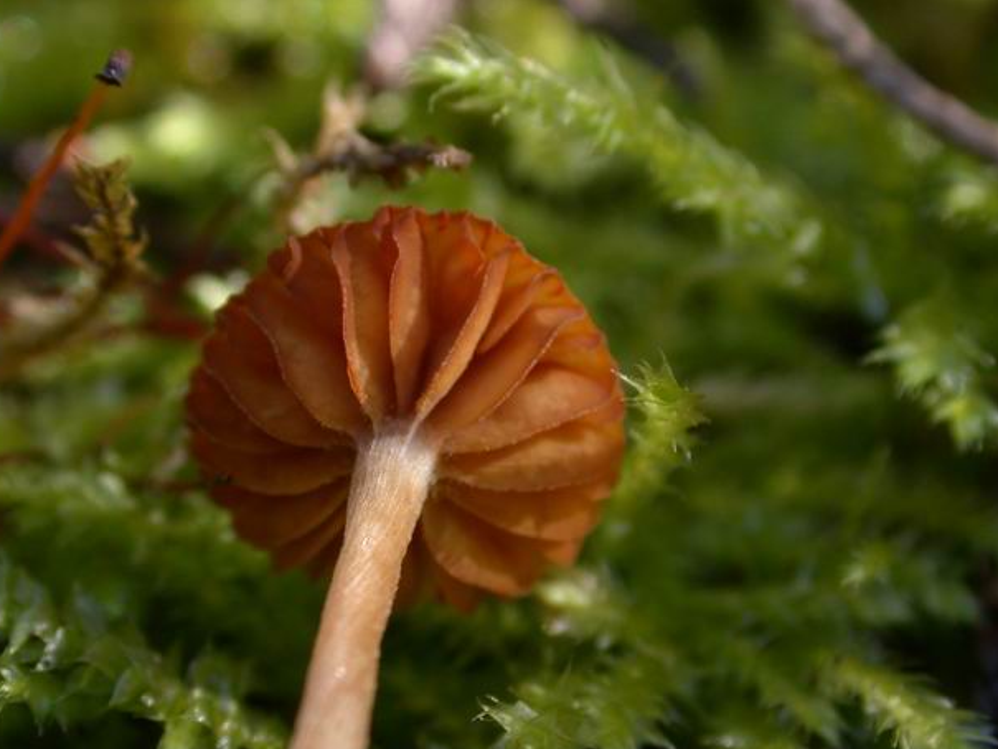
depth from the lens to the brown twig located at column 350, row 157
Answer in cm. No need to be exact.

~7 cm

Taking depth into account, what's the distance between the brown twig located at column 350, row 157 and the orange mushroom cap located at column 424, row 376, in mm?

~10 mm

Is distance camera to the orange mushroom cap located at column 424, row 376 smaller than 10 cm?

yes

